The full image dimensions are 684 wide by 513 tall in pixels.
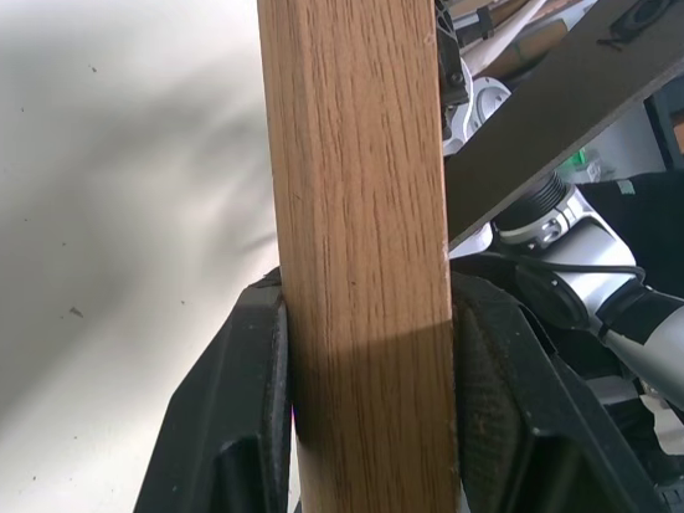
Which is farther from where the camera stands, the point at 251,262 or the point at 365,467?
the point at 251,262

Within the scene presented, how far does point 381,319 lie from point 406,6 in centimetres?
5.3

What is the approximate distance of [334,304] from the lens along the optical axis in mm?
79

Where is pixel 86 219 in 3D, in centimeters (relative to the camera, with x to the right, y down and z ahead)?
(-11.0, -1.6, 20.4)

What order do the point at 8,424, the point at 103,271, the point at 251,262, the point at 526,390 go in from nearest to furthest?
the point at 526,390 → the point at 8,424 → the point at 103,271 → the point at 251,262

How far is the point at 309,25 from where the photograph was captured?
0.266ft

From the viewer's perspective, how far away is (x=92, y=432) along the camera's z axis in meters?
0.184

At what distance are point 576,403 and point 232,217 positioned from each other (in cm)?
24.5

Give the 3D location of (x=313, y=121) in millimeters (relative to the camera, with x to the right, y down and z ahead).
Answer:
(-5, -23, 81)

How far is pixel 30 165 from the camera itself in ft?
0.617

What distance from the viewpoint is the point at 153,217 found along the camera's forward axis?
238 millimetres

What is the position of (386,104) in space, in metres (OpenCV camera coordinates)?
(0.007, -0.026, 0.082)

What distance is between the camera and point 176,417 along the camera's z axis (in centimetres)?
6.4

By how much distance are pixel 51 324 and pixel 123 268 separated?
1.65 inches

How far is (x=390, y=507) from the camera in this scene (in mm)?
82

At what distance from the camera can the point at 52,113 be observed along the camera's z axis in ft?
0.665

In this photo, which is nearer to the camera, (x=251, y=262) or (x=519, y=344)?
(x=519, y=344)

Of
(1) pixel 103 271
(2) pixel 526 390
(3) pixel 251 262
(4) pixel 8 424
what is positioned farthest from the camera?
(3) pixel 251 262

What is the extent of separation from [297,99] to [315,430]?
0.184 feet

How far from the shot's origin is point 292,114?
0.278 ft

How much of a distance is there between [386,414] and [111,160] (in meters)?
0.198

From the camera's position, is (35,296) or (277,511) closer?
(277,511)

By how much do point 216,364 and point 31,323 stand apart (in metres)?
0.142
